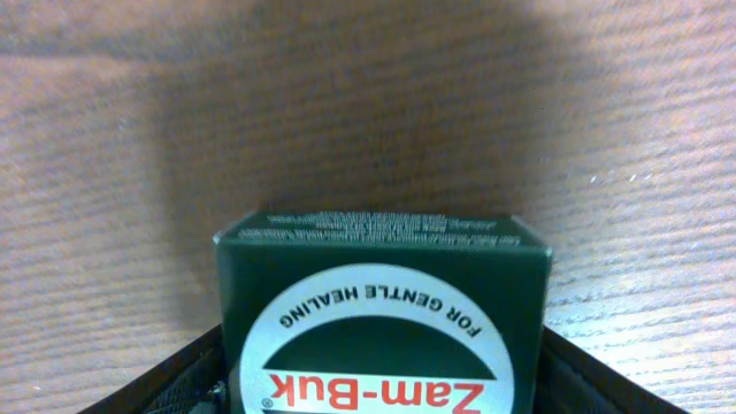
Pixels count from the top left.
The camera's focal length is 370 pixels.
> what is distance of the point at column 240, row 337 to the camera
2.7 inches
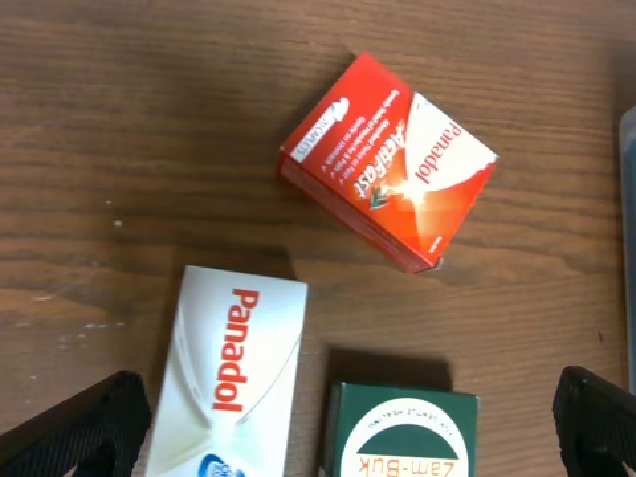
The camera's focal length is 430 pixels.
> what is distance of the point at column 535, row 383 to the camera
8.8 inches
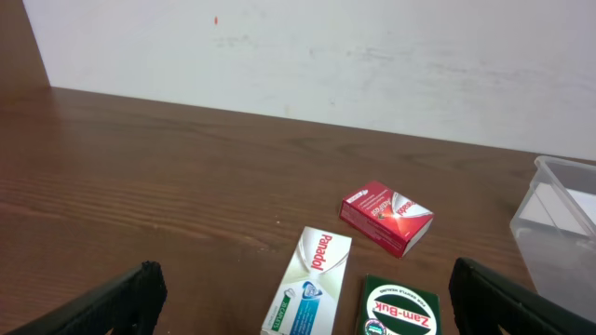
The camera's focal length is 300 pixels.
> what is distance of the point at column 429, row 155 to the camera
21.4 inches
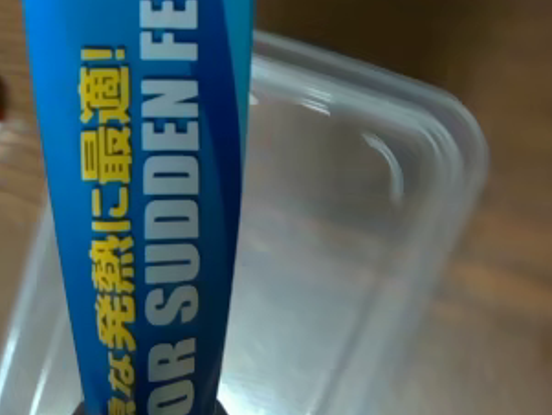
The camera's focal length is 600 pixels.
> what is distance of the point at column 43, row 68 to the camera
2.2 inches
